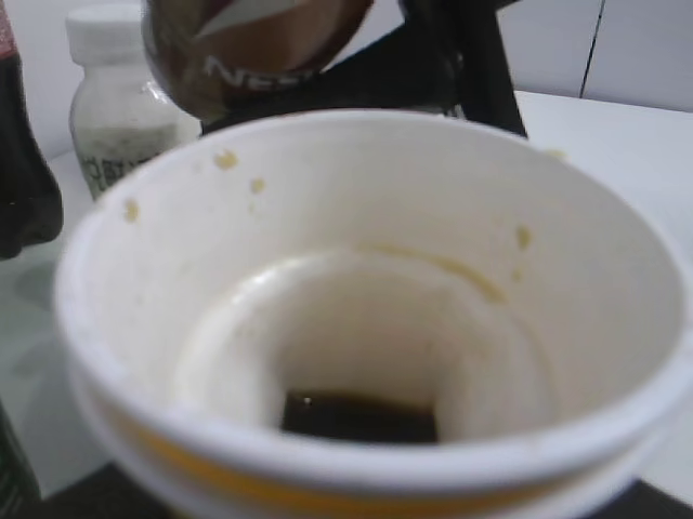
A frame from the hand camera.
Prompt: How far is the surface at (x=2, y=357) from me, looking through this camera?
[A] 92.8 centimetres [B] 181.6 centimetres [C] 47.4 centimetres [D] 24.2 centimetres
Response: D

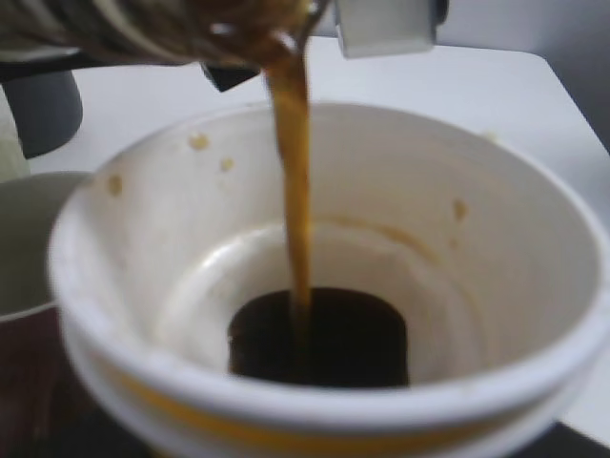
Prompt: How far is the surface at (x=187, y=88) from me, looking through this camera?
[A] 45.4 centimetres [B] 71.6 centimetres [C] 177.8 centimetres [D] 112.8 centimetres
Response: A

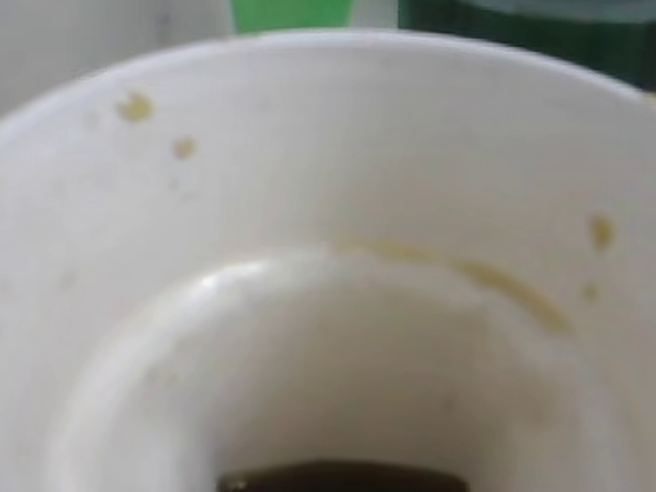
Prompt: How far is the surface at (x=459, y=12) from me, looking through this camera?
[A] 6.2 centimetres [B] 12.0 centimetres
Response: B

